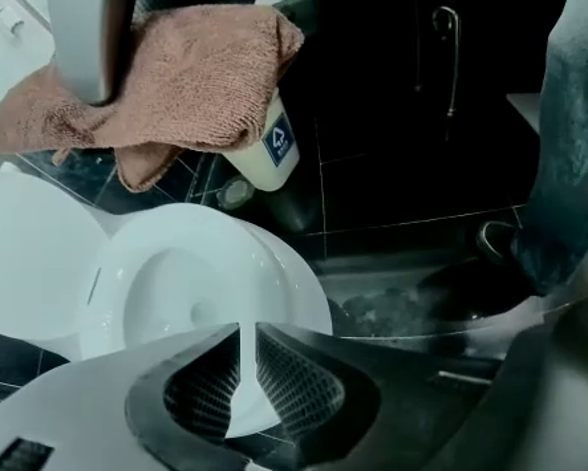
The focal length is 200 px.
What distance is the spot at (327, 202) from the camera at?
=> Around 27.0in
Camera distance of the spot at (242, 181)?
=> Around 34.2in
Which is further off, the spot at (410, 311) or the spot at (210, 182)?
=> The spot at (210, 182)
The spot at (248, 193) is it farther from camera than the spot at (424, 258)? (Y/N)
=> Y
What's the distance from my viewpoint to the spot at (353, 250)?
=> Around 23.5in
